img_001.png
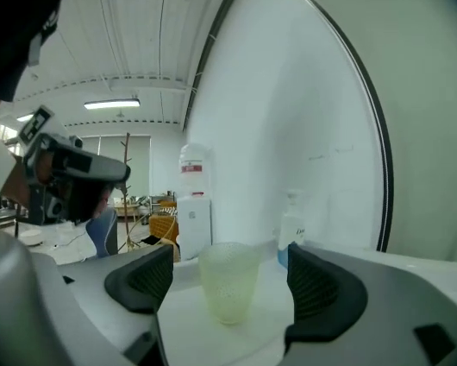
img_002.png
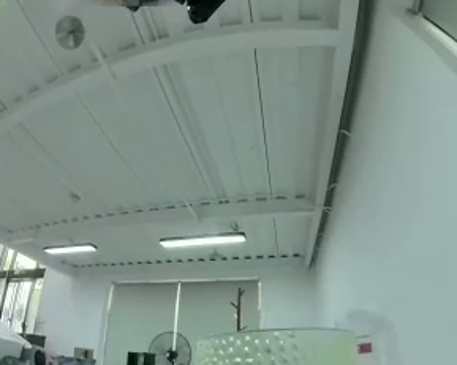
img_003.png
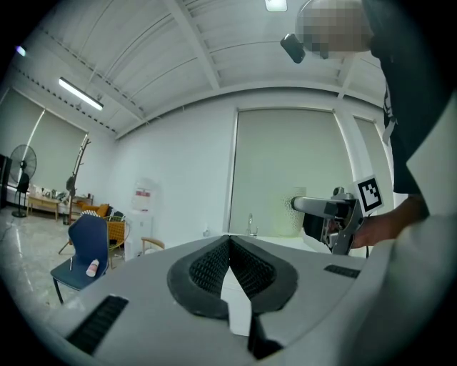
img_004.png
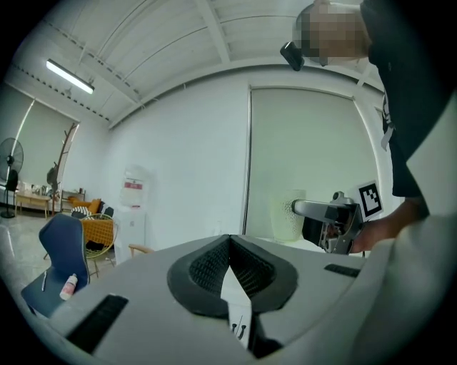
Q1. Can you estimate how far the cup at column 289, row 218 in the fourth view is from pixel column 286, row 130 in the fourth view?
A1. 1.09 m

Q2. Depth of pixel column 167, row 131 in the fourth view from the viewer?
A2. 1.19 m

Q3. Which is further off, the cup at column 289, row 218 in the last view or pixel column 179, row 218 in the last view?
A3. Pixel column 179, row 218 in the last view

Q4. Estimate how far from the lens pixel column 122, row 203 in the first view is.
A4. 3.27 m

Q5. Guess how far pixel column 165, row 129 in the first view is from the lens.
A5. 3.72 m

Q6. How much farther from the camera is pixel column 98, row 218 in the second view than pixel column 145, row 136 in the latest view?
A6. 2.16 m

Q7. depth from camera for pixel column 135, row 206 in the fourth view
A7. 0.95 m

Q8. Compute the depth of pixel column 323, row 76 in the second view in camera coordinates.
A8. 1.75 m

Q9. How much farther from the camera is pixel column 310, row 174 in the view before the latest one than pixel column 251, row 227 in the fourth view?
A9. 0.19 m

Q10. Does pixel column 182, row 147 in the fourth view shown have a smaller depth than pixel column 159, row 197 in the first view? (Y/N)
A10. Y

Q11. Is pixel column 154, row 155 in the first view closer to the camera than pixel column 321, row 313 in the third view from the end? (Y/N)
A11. N

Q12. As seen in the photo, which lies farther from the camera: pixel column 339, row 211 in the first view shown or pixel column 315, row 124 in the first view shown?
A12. Pixel column 315, row 124 in the first view shown

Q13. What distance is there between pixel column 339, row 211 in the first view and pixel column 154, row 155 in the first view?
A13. 4.26 m

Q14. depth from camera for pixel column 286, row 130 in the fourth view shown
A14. 0.97 m

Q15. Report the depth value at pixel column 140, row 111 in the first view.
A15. 2.86 m

